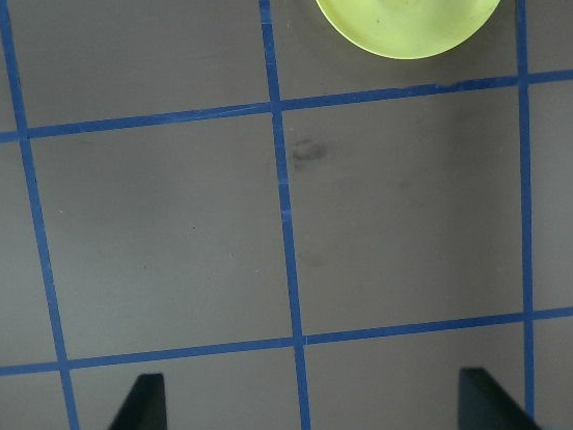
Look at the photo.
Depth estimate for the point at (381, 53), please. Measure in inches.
17.3

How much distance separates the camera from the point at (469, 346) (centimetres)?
51.2

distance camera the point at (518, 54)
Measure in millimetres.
458

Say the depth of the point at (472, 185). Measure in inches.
18.9

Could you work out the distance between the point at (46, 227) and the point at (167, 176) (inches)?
5.2

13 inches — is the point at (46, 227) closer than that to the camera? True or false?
False.

